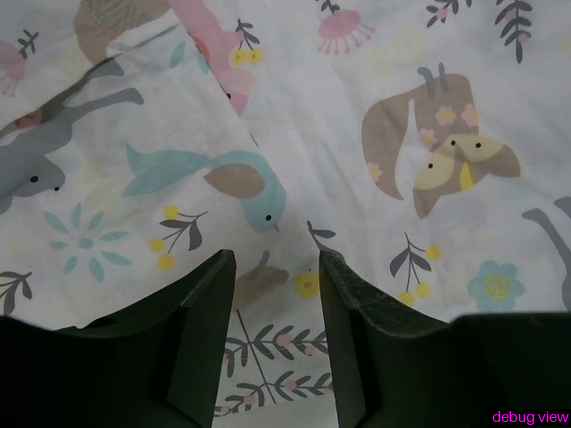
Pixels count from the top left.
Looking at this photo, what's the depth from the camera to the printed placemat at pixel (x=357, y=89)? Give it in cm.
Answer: 14.9
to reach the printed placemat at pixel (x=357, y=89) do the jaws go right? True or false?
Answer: True.
